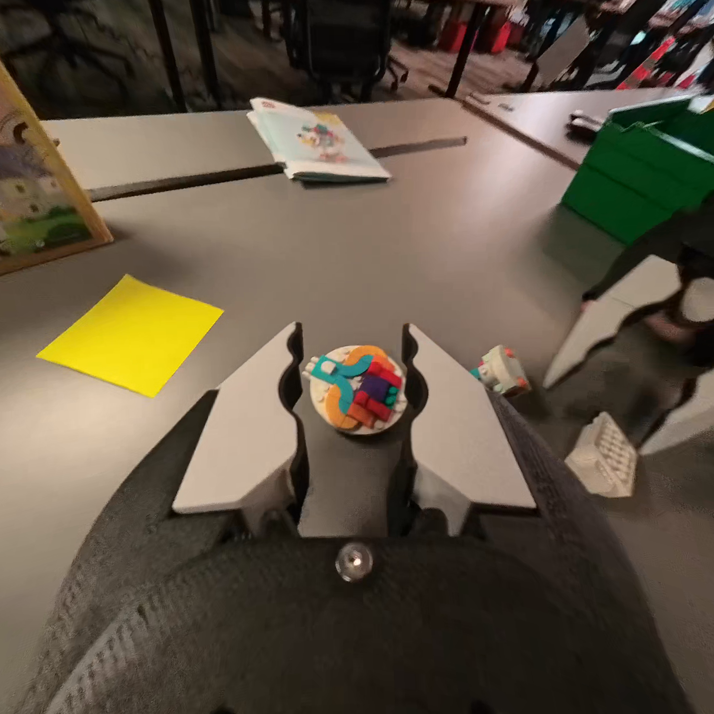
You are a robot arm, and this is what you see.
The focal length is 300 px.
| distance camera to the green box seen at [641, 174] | 33.1 centimetres |
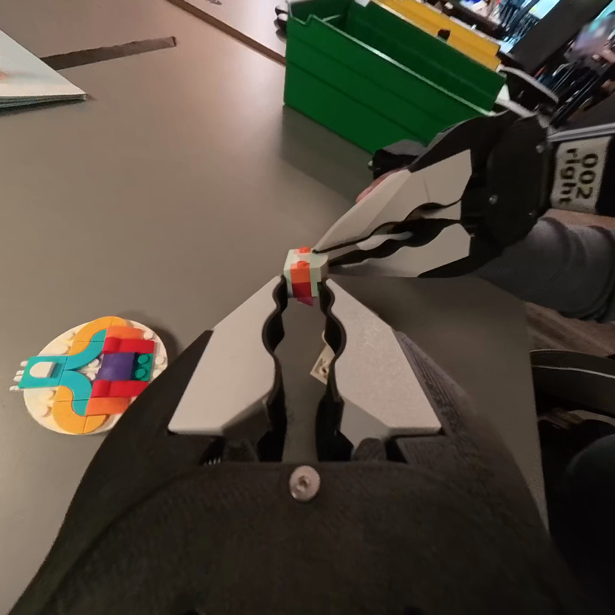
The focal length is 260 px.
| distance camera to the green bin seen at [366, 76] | 31.2 centimetres |
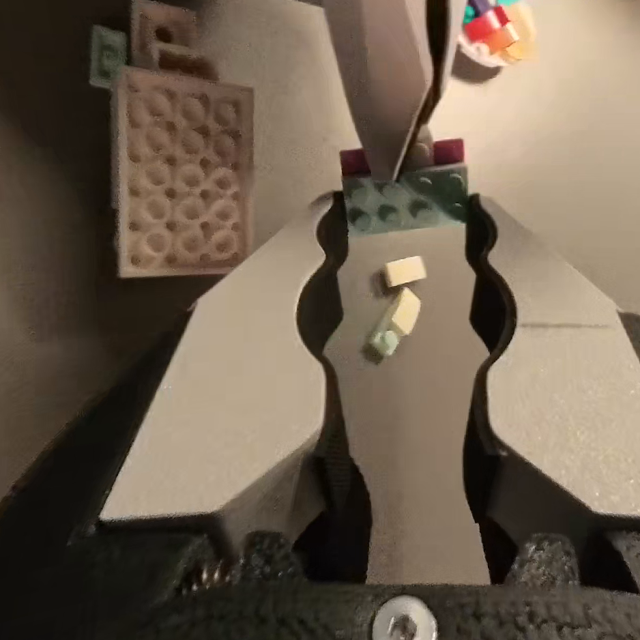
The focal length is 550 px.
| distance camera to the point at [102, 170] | 14.8 centimetres |
